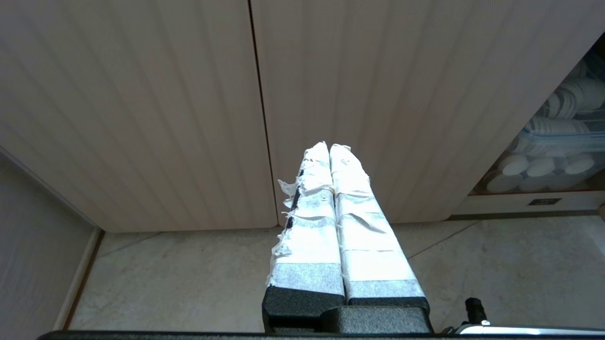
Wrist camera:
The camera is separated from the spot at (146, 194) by 61.7 cm.
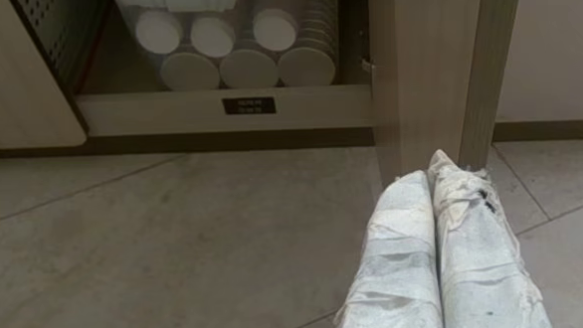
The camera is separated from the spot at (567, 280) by 78.0 cm.
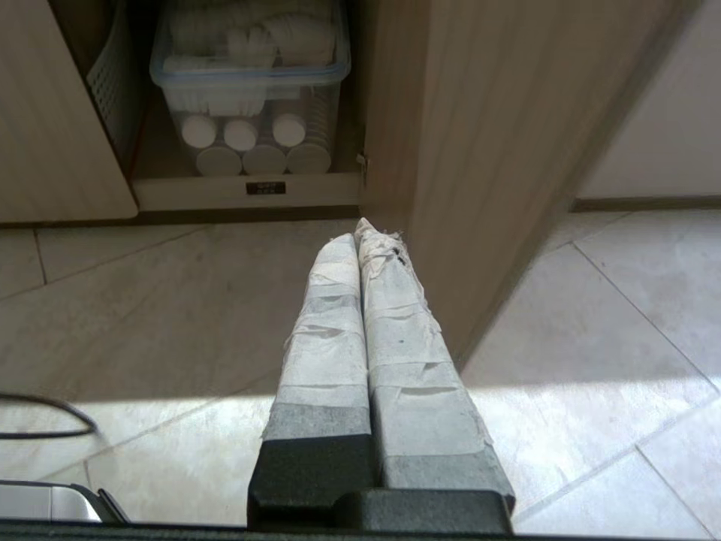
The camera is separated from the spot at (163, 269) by 86.1 cm.
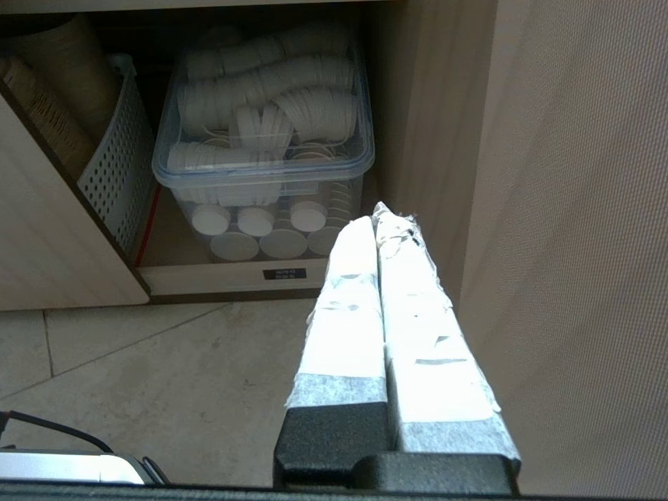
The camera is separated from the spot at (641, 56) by 16.3 cm.
